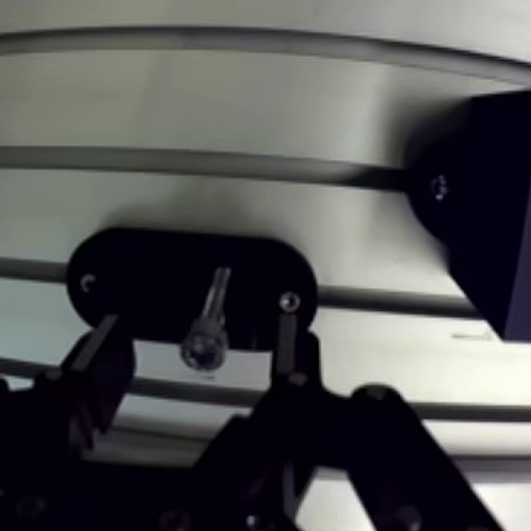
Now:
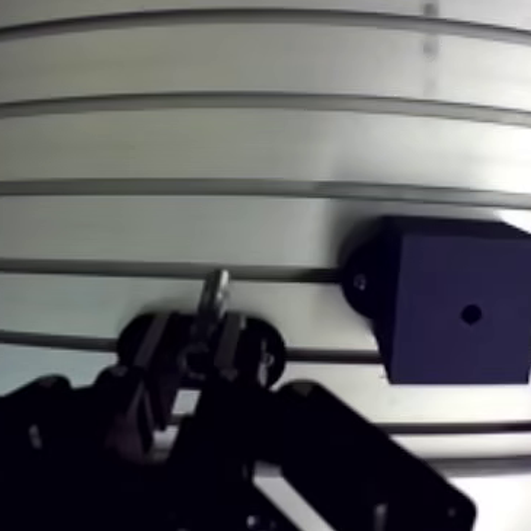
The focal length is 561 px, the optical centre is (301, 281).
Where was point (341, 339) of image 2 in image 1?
[400, 276]
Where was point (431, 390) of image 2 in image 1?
[517, 359]
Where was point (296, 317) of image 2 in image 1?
[336, 240]
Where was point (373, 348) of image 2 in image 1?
[447, 291]
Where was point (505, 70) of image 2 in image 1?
out of view
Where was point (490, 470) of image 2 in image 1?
out of view
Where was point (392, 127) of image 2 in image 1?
out of view
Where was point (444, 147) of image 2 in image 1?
out of view
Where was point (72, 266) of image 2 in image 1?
[15, 159]
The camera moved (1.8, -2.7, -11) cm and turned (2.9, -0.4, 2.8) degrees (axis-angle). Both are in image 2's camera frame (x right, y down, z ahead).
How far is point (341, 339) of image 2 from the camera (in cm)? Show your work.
In image 1: (400, 276)
Lens distortion: small
Without the rotation = (400, 276) rotated by (-2.9, 0.4, -2.8) degrees = (404, 299)
Parallax in x = 404 - 341 = 63 px
Pixels from centre = 404 - 301 = 103 px
Depth = (focal length * move right - pixels from centre * move ahead) / parallax = (561 * 1.8 - 103 * (-11)) / 63 = (1009.8 - (-1133)) / 63 = 2142.8 / 63 = 34.0 cm
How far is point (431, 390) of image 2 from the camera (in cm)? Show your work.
In image 1: (517, 359)
Lens distortion: too large to triangulate
Estimated depth ≈ 34.2 cm
